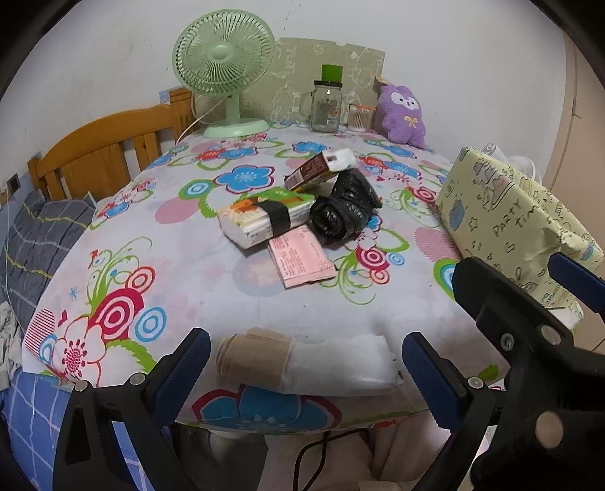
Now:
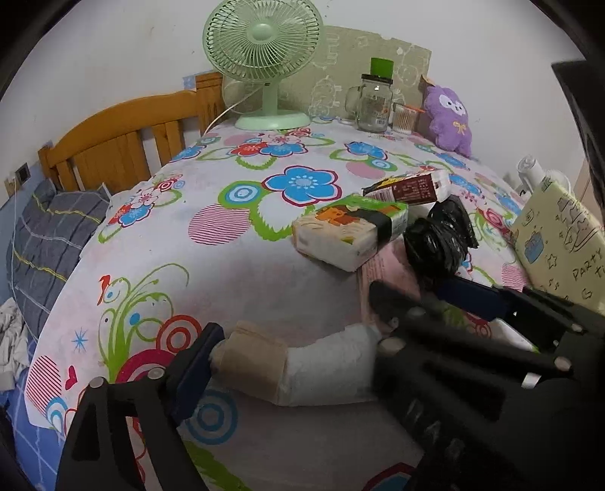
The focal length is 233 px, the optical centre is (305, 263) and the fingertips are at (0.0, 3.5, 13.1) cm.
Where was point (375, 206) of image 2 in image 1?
[280, 197]
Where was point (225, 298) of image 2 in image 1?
[172, 253]
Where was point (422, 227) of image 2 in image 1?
[322, 204]
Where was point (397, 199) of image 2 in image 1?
[304, 177]
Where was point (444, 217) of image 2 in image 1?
[344, 189]
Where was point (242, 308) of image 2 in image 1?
[181, 259]
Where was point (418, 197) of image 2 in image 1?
[316, 172]
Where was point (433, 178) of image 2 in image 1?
[325, 153]
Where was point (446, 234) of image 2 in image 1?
[344, 204]
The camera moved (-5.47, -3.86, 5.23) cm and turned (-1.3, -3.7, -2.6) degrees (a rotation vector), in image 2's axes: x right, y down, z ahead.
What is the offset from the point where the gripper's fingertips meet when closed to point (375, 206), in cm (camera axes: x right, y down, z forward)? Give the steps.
Same point in image 1: (280, 197)
Lens distortion: small
Corrected for the turn = (280, 197) rotated by (1.3, 3.7, 2.6) degrees = (298, 191)
Parallax in x = 298 - 375 = -77 px
Pixels from centre = 298 - 305 = -7 px
Depth = (focal length × move right - pixels from centre × move ahead) / parallax = (233 × (-5.47) - (-7) × 5.23) / (-77) = (-1274.51 - (-36.61)) / (-77) = -1237.9 / (-77) = 16.1 cm
Right of the camera ≈ 5.1 cm
Down from the camera ≈ -4.2 cm
From the fingertips = (right, down, depth) - fingertips = (5.1, -4.2, 16.1) - (0.0, 3.5, 13.1) = (5.1, -7.7, 3.0) cm
Between the fingers? no
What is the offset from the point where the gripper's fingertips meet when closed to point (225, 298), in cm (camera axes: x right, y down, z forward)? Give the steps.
Same point in image 1: (172, 253)
Lens distortion: too large to triangulate
Estimated depth ≈ 13.5 cm
Right of the camera ≈ -4.9 cm
Down from the camera ≈ 2.1 cm
From the fingertips = (right, down, depth) - fingertips = (-4.9, 2.1, 13.5) - (0.0, 3.5, 13.1) = (-4.9, -1.4, 0.4) cm
Between the fingers? maybe
